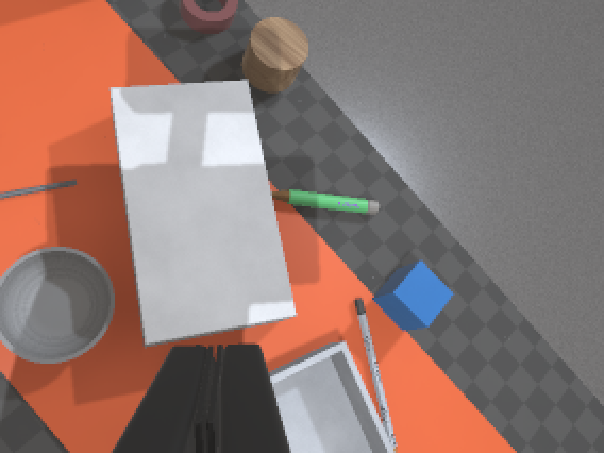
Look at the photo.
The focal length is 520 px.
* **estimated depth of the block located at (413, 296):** 42.0 cm
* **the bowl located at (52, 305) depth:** 37.1 cm
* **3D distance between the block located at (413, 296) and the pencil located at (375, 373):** 7.0 cm
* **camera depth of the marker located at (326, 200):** 45.0 cm
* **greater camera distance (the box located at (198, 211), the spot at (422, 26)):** the spot at (422, 26)
